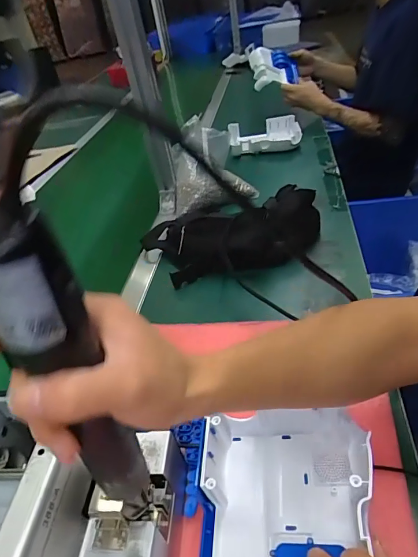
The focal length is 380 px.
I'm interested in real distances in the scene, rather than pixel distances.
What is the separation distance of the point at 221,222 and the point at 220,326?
0.189 m

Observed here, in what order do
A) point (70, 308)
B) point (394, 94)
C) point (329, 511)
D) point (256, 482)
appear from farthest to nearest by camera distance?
point (394, 94)
point (256, 482)
point (329, 511)
point (70, 308)

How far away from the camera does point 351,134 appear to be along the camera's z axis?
3.384 ft

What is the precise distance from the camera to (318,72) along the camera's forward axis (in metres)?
1.272

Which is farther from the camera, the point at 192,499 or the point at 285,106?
the point at 285,106

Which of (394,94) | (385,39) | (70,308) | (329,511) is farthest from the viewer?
(394,94)

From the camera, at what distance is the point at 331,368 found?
279mm

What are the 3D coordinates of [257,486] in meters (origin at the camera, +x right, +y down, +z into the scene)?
(0.044, 0.189, 0.348)

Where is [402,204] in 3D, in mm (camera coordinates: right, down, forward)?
(556, -211, 1104)

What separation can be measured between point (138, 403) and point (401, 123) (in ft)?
3.511

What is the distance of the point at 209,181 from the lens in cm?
80.1

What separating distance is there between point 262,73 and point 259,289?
2.748 ft

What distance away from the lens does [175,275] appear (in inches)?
24.52

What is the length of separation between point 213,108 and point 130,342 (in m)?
1.497

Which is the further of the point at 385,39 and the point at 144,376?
the point at 385,39

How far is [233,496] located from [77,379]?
0.793 ft

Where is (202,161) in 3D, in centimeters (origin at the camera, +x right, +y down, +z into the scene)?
(-1.4, -24.8, 81.6)

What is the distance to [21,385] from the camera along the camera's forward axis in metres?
0.170

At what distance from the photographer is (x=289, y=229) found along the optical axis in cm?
63.4

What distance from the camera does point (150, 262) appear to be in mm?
716

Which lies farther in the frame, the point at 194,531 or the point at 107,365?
the point at 194,531

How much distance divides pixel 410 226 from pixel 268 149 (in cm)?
48.2

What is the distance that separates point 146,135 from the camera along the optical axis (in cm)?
87.9
